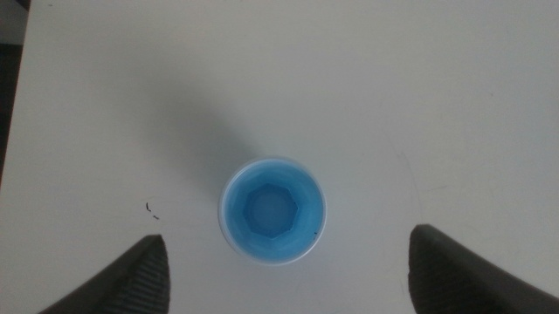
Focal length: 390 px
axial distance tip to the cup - 0.200 m
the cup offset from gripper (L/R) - 0.010 m left
